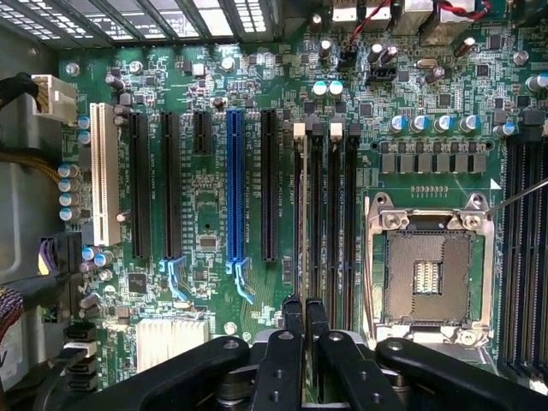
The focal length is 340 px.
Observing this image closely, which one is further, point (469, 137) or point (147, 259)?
point (147, 259)

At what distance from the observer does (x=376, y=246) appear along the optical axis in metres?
0.204

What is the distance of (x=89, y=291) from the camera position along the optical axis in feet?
0.725

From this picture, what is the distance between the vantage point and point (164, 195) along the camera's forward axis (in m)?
0.210

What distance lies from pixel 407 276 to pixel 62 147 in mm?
232

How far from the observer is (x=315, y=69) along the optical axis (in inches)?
7.95

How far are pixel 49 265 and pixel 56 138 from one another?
85mm

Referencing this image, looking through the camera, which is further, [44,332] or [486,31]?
[44,332]

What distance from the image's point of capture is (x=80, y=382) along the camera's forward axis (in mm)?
218

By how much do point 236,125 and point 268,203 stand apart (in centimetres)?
5.0

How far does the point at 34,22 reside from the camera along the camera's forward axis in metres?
0.179

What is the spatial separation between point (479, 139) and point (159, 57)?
0.200 m

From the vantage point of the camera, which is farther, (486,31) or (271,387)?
(486,31)

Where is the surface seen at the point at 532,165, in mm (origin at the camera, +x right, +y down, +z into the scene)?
(147, -25, 190)

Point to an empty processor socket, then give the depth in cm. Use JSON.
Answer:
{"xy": [429, 271], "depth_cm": 20.2}

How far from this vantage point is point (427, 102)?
19.8 centimetres

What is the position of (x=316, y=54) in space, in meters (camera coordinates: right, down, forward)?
(0.026, -0.093, 0.201)

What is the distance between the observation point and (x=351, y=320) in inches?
8.13
